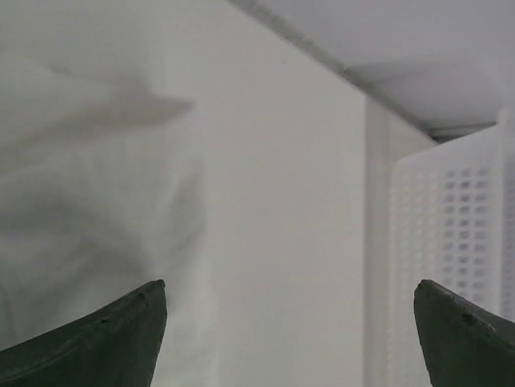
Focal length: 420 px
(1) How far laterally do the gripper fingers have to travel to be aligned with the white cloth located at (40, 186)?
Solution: 3 in left, more or less.
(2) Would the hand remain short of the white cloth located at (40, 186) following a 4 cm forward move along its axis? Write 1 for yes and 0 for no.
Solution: 0
